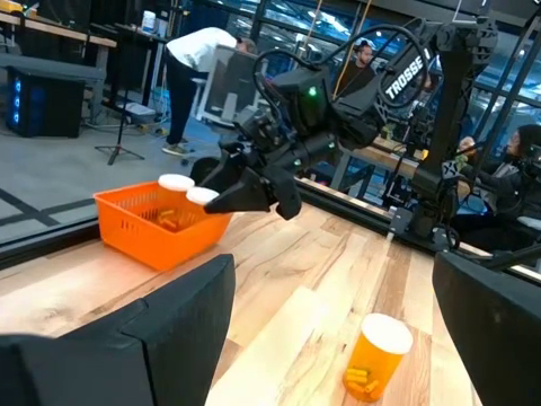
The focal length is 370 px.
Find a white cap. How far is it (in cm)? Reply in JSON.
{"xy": [175, 182], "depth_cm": 47.5}
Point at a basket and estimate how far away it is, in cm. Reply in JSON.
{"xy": [160, 247], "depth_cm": 38.2}
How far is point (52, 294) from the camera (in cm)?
32.0
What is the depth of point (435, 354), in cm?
42.1
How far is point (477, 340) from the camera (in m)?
0.08
